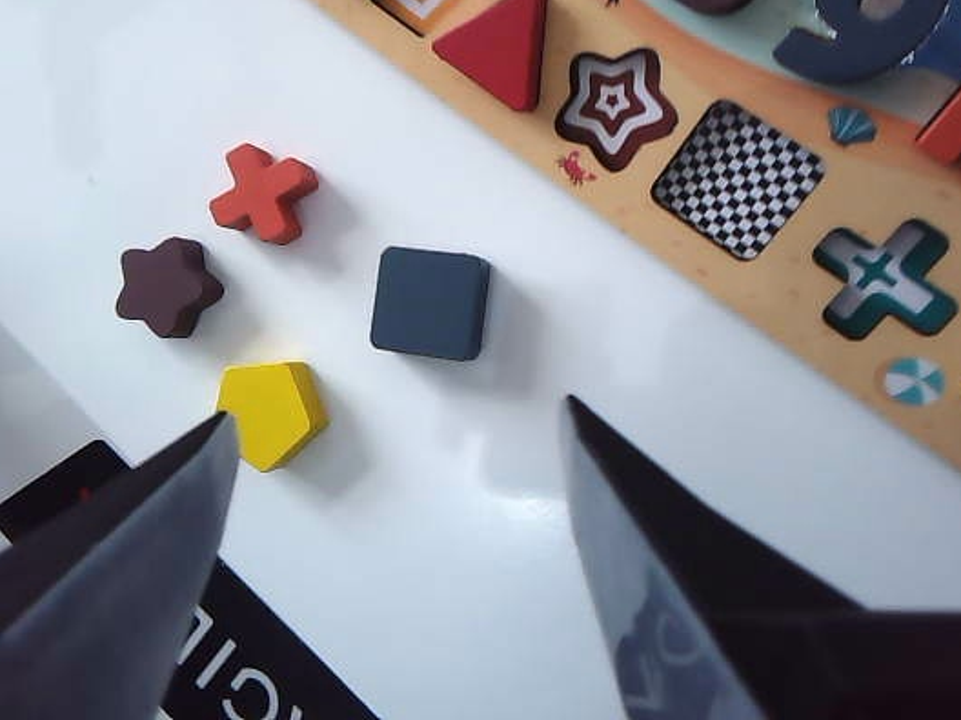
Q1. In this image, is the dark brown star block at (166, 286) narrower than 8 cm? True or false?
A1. True.

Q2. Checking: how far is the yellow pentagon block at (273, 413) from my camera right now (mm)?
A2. The yellow pentagon block at (273, 413) sits about 267 mm away.

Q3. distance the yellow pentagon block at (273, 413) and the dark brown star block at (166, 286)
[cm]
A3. The distance is about 5.8 cm.

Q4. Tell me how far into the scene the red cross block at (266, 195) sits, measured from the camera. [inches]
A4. About 10.7 in.

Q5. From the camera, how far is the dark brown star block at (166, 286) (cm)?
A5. Around 28.1 cm.

